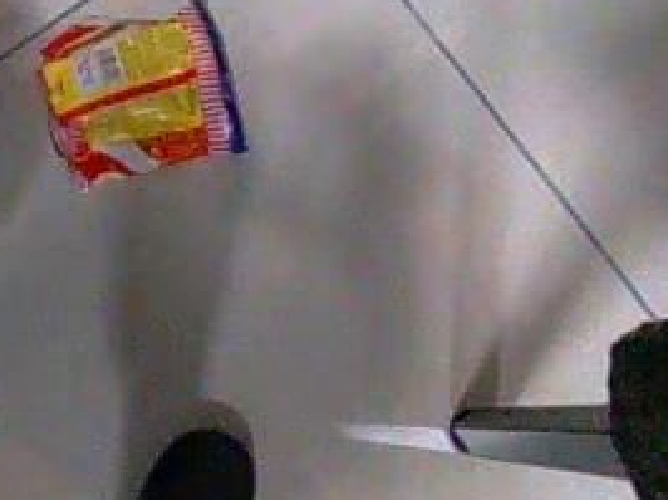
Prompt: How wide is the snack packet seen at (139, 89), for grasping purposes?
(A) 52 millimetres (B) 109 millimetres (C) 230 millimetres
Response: (B)

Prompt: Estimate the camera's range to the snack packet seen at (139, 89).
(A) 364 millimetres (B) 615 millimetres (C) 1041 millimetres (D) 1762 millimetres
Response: (B)

